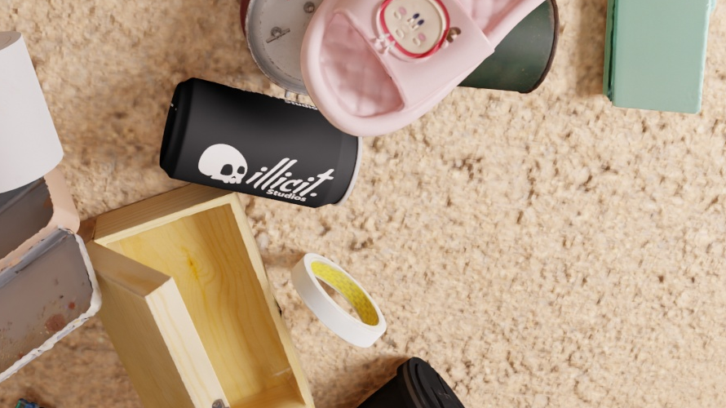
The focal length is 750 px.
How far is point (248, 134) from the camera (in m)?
0.550
